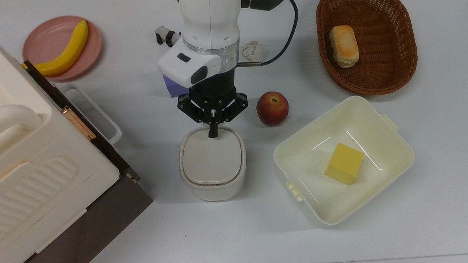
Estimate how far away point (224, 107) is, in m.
0.66
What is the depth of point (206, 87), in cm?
59.4
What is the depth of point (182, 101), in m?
0.65
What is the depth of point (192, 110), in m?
0.66
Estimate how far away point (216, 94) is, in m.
0.61
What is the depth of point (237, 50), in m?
0.57
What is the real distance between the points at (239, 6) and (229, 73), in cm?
11.6
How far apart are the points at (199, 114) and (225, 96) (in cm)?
7.0
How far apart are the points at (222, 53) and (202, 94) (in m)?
0.09
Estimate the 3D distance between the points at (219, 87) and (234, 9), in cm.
14.0
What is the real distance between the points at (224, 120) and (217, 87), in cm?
11.3
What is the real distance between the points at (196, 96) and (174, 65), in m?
0.11
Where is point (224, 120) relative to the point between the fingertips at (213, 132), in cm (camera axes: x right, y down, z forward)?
2.4, -2.5, -3.3
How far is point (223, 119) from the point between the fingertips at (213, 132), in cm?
4.8
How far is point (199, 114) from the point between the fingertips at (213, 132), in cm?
6.0
